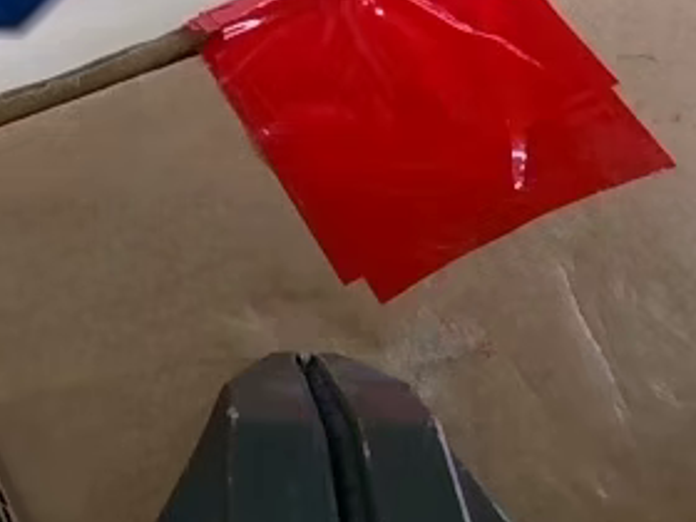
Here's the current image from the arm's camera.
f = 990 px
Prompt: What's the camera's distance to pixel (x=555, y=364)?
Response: roughly 0.110 m

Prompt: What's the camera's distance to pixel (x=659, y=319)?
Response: roughly 0.115 m

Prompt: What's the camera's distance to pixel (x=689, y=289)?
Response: roughly 0.118 m

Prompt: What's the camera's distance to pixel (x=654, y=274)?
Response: roughly 0.118 m

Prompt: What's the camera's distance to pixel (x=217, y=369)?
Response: roughly 0.103 m

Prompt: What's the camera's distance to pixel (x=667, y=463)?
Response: roughly 0.106 m

